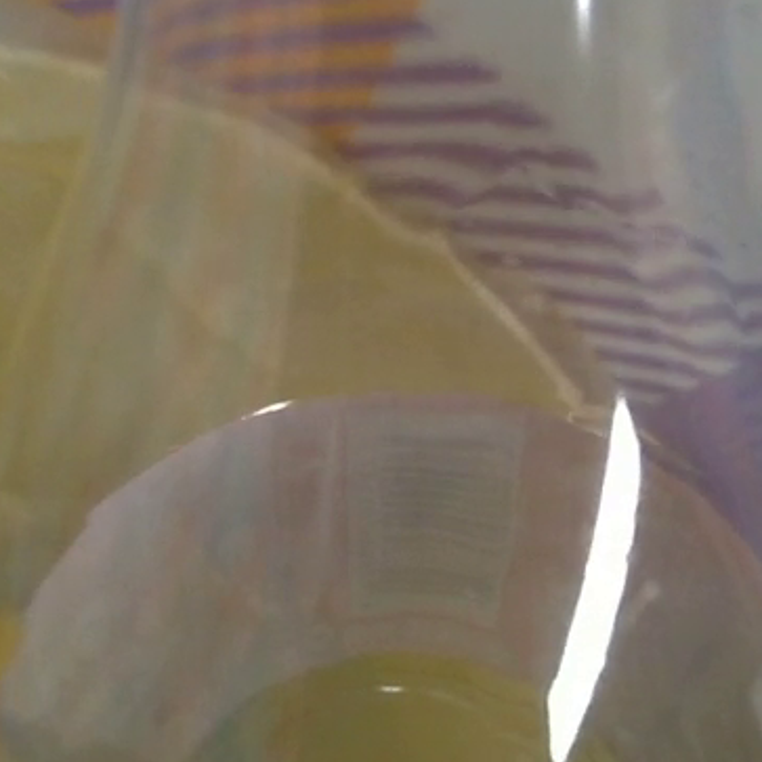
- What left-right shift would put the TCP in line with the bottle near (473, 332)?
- That's 15 millimeters to the right.
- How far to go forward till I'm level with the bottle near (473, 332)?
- About 81 millimeters.
